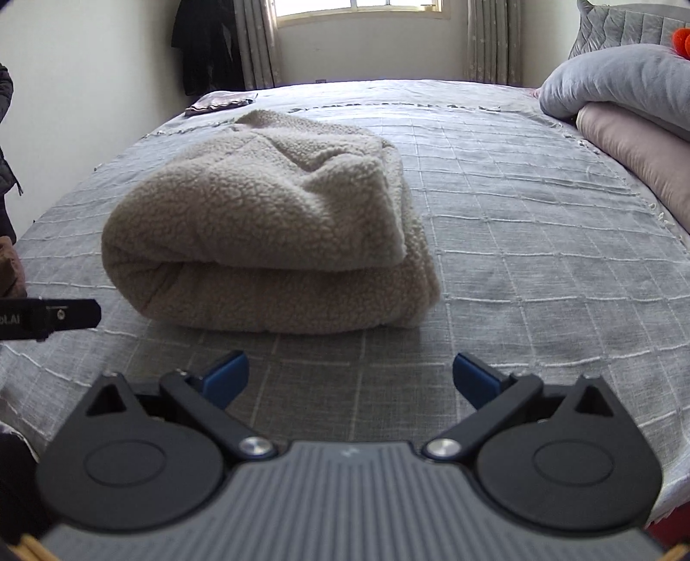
**What is the distance between the camera and point 226,340? No need to be exact.**
about 26 centimetres

**Does the gap between the lens and point 180,260 exceed 30 centimetres? Answer yes or no.**
no

**I'd like the distance from the camera to point 253,123. No need to be exact.**
about 37 centimetres

**Estimate depth: point 487,286. No need to be exact.**
about 28 centimetres

**Check whether the distance from the camera to point 280,410 is below 40 centimetres. Answer yes or no.**
yes

**10 centimetres: is point 298,130 farther than that from the camera? Answer yes or no.**
yes

